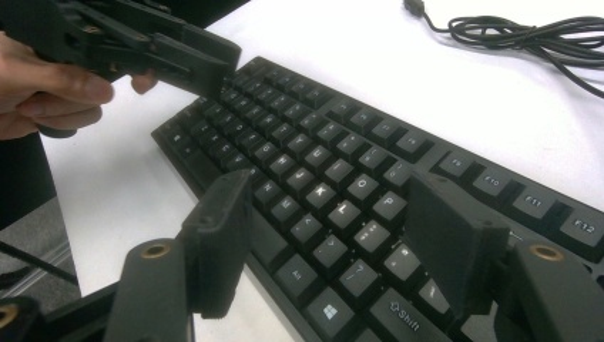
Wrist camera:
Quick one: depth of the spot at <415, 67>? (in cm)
approx. 26.0 cm
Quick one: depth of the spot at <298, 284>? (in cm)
approx. 14.7 cm
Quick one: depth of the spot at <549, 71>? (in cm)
approx. 21.7 cm
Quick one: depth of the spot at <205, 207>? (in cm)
approx. 7.9 cm
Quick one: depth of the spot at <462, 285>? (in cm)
approx. 7.3 cm
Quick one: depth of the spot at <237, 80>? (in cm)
approx. 28.5 cm
